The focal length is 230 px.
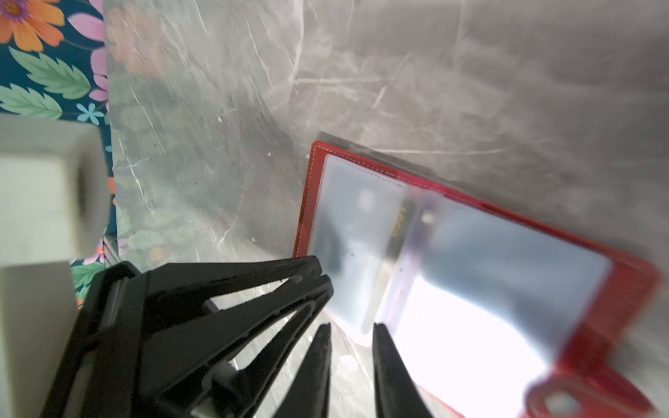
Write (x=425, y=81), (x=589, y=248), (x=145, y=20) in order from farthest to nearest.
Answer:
(x=145, y=20)
(x=425, y=81)
(x=589, y=248)

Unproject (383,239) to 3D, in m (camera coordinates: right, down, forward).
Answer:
(0.019, 0.020, 0.134)

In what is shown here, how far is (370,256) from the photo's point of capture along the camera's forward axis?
0.140 metres

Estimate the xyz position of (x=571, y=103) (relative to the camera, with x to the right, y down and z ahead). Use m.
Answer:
(0.081, -0.034, 0.086)

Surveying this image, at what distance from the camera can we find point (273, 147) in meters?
0.174

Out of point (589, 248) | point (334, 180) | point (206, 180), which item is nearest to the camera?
point (589, 248)

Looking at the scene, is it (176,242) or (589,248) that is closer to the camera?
(589,248)

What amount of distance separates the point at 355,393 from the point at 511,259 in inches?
5.43

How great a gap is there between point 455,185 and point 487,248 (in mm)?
30

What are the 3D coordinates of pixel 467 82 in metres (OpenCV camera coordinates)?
(0.051, -0.049, 0.103)

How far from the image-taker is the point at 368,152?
0.133m

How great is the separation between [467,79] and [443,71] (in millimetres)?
11

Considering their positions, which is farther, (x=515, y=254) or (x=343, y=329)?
(x=343, y=329)

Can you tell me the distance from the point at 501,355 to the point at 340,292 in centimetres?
9.1

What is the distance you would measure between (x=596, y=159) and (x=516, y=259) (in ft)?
0.148

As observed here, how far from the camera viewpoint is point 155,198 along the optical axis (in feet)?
1.014

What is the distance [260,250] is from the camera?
20.1cm

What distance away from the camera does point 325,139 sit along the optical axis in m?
0.148

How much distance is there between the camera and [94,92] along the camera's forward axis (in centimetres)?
39.5

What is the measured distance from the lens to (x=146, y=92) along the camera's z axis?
27.9 centimetres

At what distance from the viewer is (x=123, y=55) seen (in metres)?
0.303

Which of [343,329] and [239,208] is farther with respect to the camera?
[239,208]
